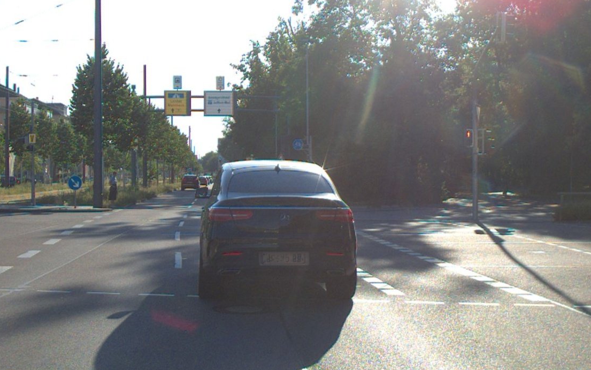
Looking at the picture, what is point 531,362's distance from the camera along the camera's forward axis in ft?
25.2

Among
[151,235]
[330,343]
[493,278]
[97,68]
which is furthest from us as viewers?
[97,68]

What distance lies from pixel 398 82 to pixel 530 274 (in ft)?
117

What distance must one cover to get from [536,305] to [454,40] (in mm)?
51746

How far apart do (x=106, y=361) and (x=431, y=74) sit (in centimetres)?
5274

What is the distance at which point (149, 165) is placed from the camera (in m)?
75.5

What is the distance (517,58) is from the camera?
60.1 meters

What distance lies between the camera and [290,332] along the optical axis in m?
8.87

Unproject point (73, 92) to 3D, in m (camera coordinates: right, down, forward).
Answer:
(-11.66, -4.61, 44.71)

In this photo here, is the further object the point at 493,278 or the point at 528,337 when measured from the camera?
the point at 493,278

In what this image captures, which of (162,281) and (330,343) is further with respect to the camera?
(162,281)

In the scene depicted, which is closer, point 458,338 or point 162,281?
point 458,338

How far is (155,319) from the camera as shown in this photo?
935 cm

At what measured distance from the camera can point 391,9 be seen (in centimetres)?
6073

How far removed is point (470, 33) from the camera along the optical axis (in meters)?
62.7

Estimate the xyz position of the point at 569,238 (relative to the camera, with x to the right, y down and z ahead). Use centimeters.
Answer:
(660, 122, 2116)

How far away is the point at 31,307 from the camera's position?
9.99m

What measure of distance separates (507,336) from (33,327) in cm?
483

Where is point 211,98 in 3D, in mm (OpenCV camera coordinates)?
(-5924, -5784, 60567)

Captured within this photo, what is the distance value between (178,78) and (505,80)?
29.7m

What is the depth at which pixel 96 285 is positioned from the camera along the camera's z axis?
483 inches

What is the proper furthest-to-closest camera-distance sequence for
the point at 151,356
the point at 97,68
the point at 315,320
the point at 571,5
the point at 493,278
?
the point at 571,5
the point at 97,68
the point at 493,278
the point at 315,320
the point at 151,356

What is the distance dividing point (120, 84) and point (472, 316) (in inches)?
1472
